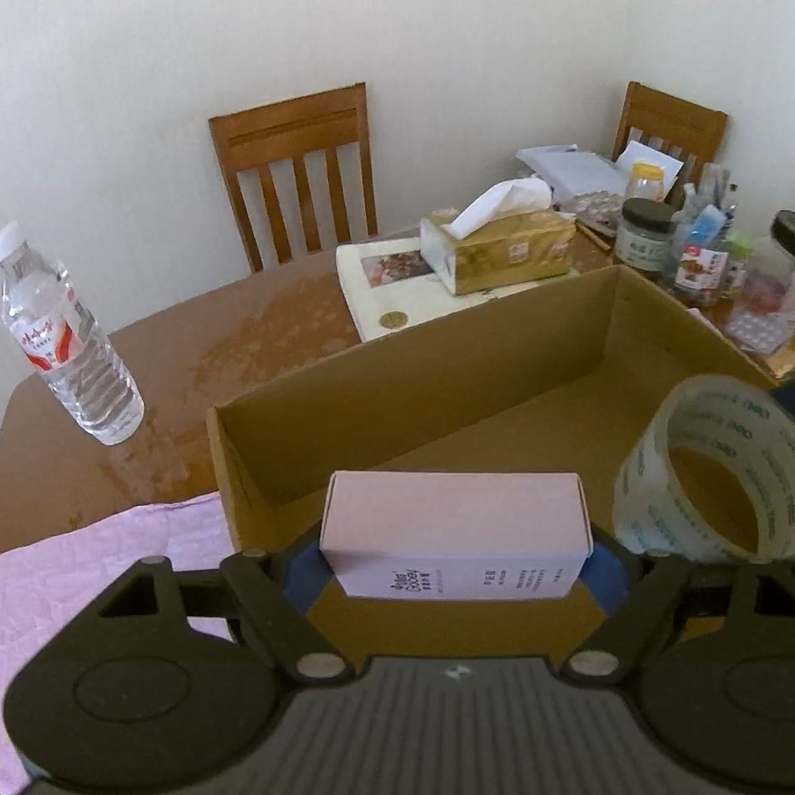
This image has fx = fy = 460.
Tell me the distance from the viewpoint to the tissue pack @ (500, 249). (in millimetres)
Approx. 407mm

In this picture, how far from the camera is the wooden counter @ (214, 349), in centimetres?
Approx. 42.6cm

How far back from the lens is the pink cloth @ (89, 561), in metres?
Approx. 0.261m

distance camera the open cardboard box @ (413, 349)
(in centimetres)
Approx. 26.9cm

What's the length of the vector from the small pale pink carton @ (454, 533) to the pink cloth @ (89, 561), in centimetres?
Approx. 32.3cm

